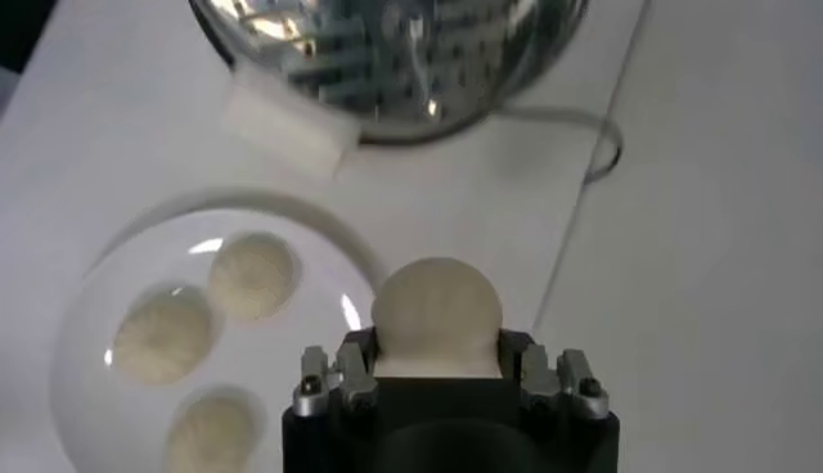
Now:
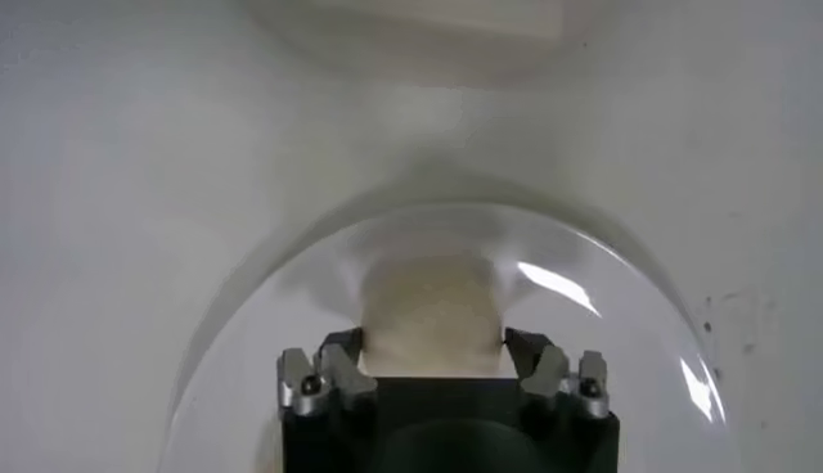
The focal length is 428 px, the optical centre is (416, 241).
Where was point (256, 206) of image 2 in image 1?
[179, 179]
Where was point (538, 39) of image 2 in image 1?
[375, 156]
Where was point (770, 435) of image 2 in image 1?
hidden
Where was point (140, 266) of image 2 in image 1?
[97, 184]
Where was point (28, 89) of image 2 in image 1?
[74, 61]
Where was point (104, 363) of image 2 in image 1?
[53, 228]
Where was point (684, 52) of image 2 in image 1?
[452, 196]
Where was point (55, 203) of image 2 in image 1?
[62, 130]
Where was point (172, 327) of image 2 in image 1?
[102, 224]
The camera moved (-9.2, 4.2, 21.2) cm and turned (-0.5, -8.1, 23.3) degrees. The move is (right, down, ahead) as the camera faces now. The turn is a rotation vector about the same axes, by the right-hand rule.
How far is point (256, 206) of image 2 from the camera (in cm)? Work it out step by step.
In image 1: (179, 179)
Lens distortion: small
With the camera's turn undone = (179, 179) rotated by (0.5, 8.1, -23.3) degrees = (246, 260)
Shift in y = 260 - 206 = 54 px
Pixels from centre = 260 - 241 = 19 px
Depth = (focal length * move down - pixels from centre * move ahead) / shift = (428 * 4.2 - 19 * 21.2) / 54 = (1797.6 - 402.8) / 54 = 1394.8 / 54 = 25.8 cm
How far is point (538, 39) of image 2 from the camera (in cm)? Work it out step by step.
In image 1: (375, 156)
Lens distortion: small
With the camera's turn undone = (375, 156) rotated by (0.5, 8.1, -23.3) degrees = (403, 164)
Shift in x = 403 - 538 = -135 px
Pixels from centre = 403 - 416 = -13 px
Depth = (focal length * move right - pixels from centre * move ahead) / shift = (428 * (-9.2) - (-13) * 21.2) / (-135) = (-3937.6 - (-275.6)) / (-135) = -3662 / (-135) = 27.1 cm
